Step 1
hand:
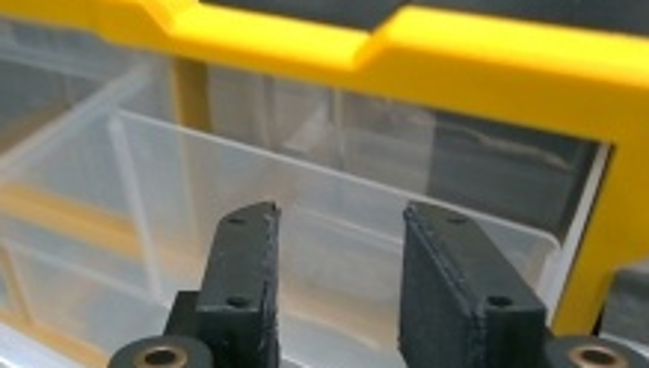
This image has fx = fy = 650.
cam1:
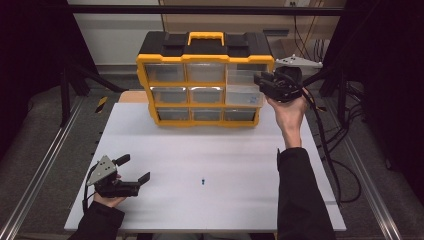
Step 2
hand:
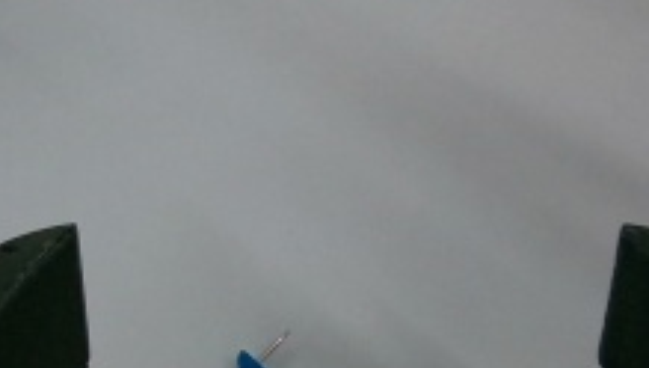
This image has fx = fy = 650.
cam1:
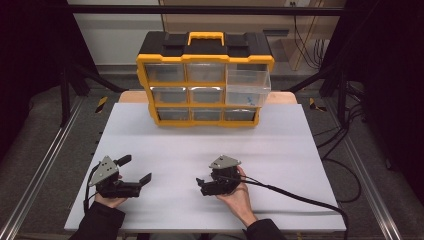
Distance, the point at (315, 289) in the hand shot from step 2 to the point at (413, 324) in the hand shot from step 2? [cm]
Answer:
2.3
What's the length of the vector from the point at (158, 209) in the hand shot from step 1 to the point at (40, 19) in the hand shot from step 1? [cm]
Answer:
7.1
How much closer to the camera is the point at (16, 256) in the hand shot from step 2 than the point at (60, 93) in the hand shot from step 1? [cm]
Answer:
13.7
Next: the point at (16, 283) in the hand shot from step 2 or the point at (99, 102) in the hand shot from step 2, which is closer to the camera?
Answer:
point at (16, 283) in the hand shot from step 2
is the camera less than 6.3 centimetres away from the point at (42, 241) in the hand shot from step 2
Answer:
No
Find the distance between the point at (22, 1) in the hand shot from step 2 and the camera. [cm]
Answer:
20.8
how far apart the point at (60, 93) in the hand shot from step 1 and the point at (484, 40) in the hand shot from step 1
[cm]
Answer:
14.7
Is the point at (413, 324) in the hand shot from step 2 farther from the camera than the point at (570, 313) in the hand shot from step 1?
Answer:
No
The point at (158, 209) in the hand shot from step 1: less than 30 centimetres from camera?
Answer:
Yes
